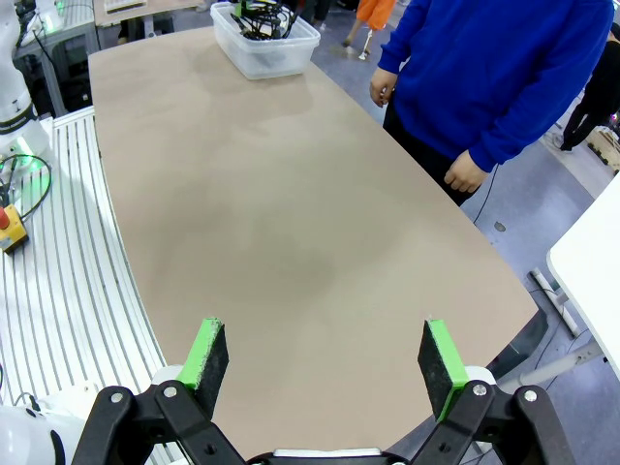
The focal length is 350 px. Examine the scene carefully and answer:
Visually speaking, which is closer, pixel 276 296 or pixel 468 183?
pixel 276 296

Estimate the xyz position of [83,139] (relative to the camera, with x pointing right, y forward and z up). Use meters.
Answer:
(-0.637, 0.804, 0.288)

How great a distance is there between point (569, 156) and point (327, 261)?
136.66 inches

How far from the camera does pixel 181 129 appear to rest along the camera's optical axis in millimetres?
663

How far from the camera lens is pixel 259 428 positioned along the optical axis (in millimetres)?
391

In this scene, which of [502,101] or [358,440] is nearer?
[358,440]

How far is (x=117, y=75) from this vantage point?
2.468 ft

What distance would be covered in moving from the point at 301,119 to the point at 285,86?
14.1 cm

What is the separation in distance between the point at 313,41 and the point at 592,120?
3.035 meters

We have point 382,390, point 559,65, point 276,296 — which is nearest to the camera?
point 382,390

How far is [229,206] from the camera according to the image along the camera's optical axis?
57.4cm

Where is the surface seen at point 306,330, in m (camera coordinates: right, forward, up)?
(-0.007, 0.477, -0.124)

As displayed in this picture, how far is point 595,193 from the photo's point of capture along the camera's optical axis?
252.1 cm

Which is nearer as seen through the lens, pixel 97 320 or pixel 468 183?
pixel 97 320

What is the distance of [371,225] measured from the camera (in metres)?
0.604

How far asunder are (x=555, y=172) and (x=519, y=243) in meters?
1.186

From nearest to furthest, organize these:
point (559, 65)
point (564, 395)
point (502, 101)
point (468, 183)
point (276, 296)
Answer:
point (276, 296) < point (559, 65) < point (502, 101) < point (468, 183) < point (564, 395)

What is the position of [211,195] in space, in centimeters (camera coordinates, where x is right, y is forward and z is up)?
(-17.2, 58.1, 8.0)

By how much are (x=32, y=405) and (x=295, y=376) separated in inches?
17.69

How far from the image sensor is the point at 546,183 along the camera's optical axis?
2368mm

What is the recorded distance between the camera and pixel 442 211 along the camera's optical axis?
0.656 meters

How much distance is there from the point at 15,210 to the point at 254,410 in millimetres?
678

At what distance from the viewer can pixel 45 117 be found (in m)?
0.849
